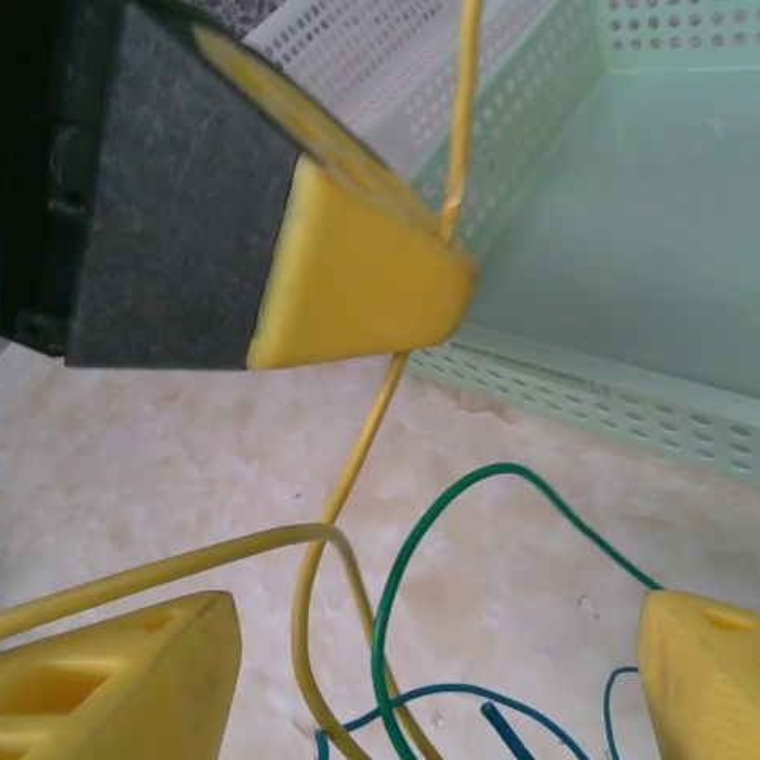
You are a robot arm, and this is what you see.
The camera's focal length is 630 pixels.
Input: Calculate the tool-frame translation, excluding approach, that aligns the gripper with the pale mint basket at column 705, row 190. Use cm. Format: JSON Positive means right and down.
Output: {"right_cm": 16.7, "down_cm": -1.5}
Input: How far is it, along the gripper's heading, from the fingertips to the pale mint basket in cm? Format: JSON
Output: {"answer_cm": 32.7}
